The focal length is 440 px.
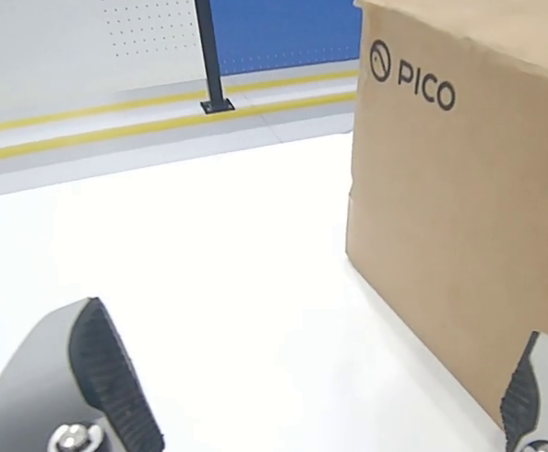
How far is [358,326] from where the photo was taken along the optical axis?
267mm

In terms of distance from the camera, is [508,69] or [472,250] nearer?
[508,69]

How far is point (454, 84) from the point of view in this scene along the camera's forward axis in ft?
0.580

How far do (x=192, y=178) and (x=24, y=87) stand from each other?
1896 mm

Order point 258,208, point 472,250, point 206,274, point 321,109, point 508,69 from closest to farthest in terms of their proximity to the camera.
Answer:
point 508,69
point 472,250
point 206,274
point 258,208
point 321,109

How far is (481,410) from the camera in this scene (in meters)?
0.209

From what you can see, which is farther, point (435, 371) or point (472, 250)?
point (435, 371)

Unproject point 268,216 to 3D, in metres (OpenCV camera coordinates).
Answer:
(-0.003, -0.007, 0.370)

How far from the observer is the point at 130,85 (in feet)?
6.962

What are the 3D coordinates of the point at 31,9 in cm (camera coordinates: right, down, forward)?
(-90.5, -79.9, 184.6)

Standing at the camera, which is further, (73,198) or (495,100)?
(73,198)

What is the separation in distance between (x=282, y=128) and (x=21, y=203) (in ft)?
5.620

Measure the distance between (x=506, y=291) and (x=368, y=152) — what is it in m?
0.112

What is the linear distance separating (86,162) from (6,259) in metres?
1.646

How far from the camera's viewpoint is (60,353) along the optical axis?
91mm

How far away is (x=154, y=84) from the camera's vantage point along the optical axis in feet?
7.066

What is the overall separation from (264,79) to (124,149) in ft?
2.494

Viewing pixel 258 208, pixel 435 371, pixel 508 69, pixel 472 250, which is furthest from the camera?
pixel 258 208

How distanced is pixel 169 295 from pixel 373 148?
0.163 metres

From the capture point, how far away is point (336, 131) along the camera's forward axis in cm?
198.0

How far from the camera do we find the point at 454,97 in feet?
0.591

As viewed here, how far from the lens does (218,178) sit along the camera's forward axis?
16.69 inches

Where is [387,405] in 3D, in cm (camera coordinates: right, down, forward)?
(6.0, 9.5, 22.0)
